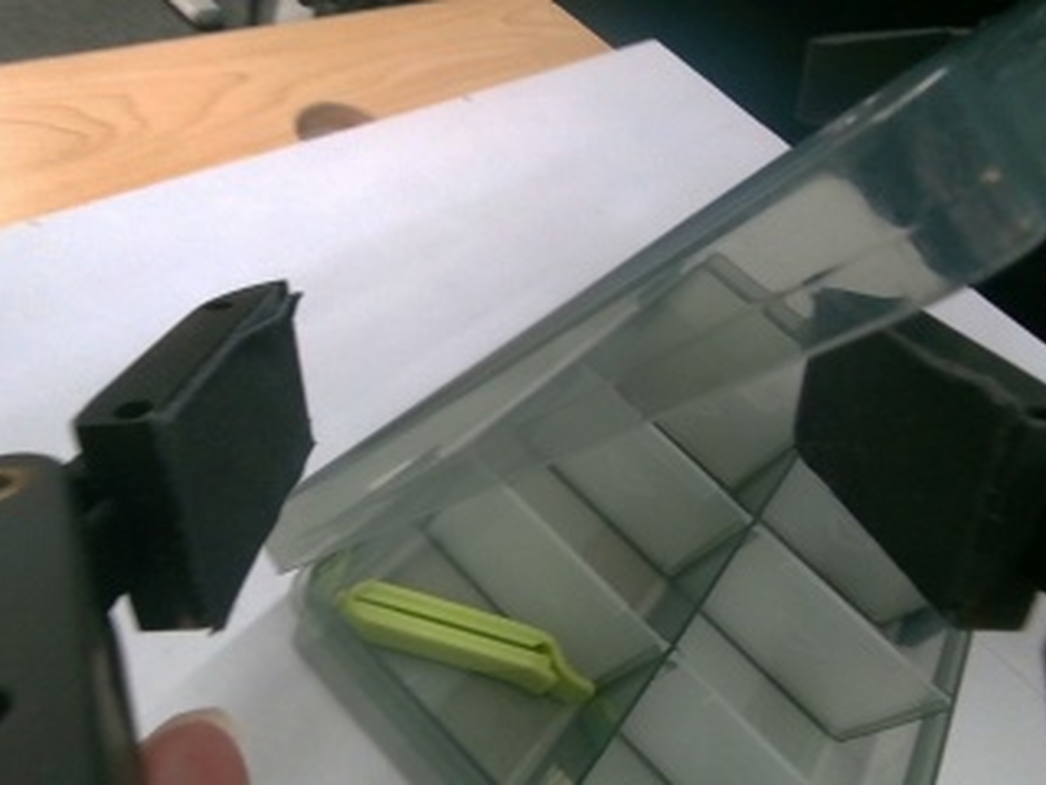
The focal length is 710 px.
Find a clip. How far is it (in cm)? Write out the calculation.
Location: (403, 619)
Endpoints: (338, 599), (576, 672)
Size in pixels = √((576 − 338)² + (672 − 599)²) = 249 px
Real size ≈ 6.1 cm
Depth = focal length × real size / size in pixels = 710 × 6.1 / 249 = 17.4 cm
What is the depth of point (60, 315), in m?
0.198
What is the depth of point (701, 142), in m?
0.407
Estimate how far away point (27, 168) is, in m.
0.250
